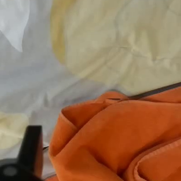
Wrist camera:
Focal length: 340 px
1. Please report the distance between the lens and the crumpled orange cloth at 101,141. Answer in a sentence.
The z-distance from the camera to the crumpled orange cloth at 101,141 is 25.6 in.
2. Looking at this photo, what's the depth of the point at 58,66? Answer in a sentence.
From the viewpoint of this photo, the point at 58,66 is 24.0 in away.
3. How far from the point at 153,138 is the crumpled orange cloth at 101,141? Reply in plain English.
Straight-line distance, the crumpled orange cloth at 101,141 to the point at 153,138: 4.2 in.
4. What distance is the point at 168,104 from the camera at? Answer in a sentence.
The camera sees the point at 168,104 at a depth of 25.6 in.
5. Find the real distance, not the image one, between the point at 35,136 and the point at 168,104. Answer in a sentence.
The direct distance between the point at 35,136 and the point at 168,104 works out to 21.2 in.
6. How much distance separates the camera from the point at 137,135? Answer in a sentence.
From the lens, the point at 137,135 is about 26.3 in away.
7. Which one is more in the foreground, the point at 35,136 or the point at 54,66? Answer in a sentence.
Of the point at 35,136 and the point at 54,66, the camera is closer to the point at 35,136.
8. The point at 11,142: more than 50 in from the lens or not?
No.
